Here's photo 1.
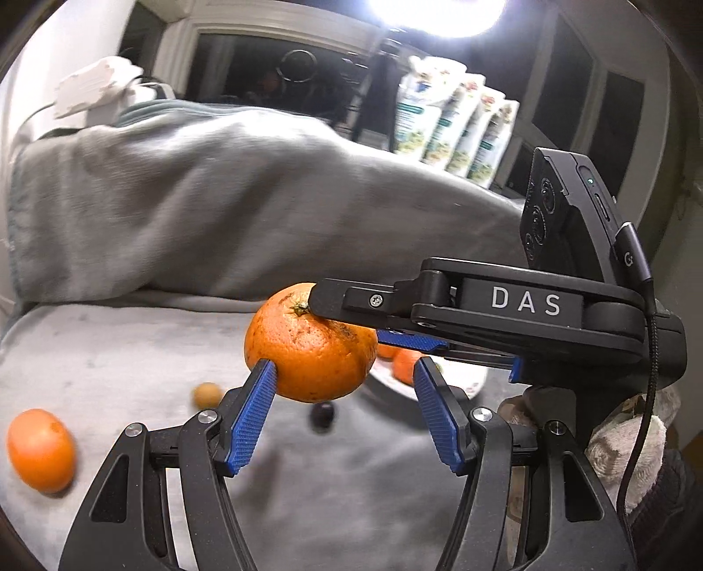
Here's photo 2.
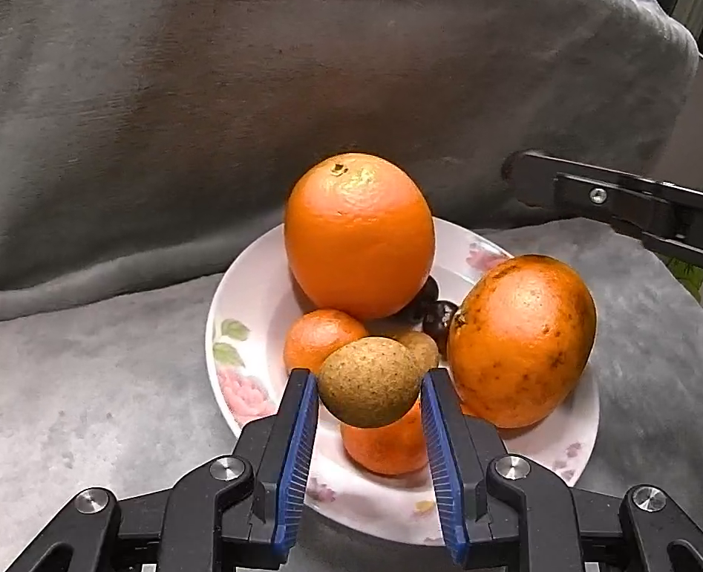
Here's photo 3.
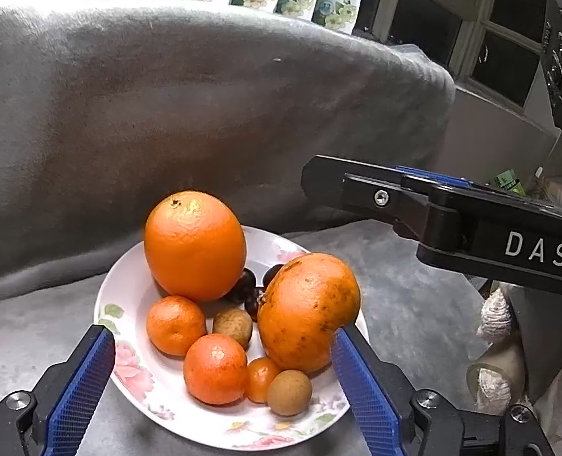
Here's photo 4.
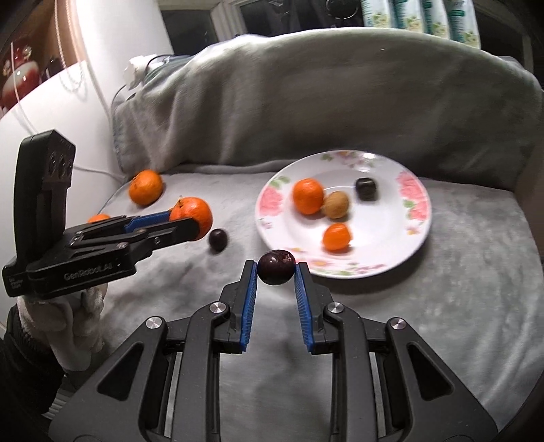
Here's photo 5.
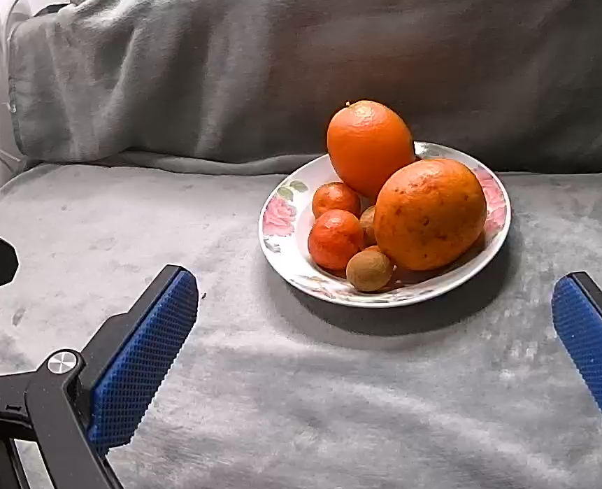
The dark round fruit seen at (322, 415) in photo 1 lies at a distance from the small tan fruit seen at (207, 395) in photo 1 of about 9.7 centimeters.
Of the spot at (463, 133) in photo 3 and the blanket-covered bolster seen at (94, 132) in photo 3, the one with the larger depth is the spot at (463, 133) in photo 3.
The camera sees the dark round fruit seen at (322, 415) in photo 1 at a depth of 20.7 centimeters.
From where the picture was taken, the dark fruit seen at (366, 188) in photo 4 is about 21.2 centimeters away.
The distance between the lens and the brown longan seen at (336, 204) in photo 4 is 20.1 centimeters.
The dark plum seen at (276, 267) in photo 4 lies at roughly 11.4 centimeters from the camera.
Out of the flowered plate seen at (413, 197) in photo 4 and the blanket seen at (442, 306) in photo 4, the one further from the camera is the flowered plate.
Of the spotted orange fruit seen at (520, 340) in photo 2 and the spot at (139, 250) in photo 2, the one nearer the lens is the spotted orange fruit seen at (520, 340) in photo 2.
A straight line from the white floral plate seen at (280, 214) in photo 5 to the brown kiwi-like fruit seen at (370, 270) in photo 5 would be 10.1 centimeters long.
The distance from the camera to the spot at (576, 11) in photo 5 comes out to 23.4 centimeters.
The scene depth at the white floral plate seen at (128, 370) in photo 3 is 16.4 centimeters.
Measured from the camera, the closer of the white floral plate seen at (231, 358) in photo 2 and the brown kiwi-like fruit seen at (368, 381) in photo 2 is the brown kiwi-like fruit.
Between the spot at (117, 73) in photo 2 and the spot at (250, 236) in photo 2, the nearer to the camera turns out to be the spot at (117, 73) in photo 2.
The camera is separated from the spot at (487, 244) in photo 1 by 37.5 centimeters.
